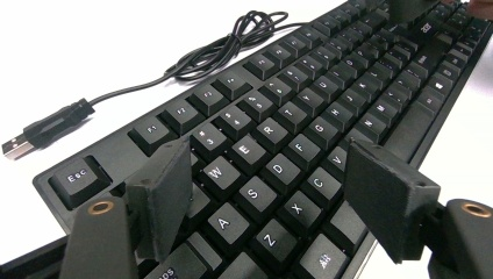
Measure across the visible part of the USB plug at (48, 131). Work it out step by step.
True size ≈ 1.2 cm
Edges: (43, 120), (53, 140)
Apparent size = √((53 − 43)² + (140 − 120)²) = 22 px
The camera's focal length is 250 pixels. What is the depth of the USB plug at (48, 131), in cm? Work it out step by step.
Distance = focal length × true size ÷ apparent size = 250 × 1.2 ÷ 22 = 13.6 cm
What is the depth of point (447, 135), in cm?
18.1
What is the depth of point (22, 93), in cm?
15.6
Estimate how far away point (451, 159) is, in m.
0.167
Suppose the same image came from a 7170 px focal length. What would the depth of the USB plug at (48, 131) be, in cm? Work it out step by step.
Distance = focal length × true size ÷ apparent size = 7170 × 1.2 ÷ 22 = 391.1 cm
